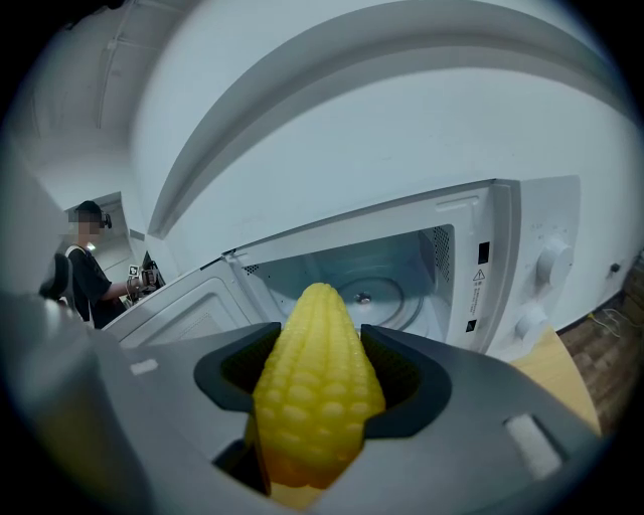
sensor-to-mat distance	not in view
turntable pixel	(372, 291)
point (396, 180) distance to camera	39.5 centimetres
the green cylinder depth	can't see any green cylinder
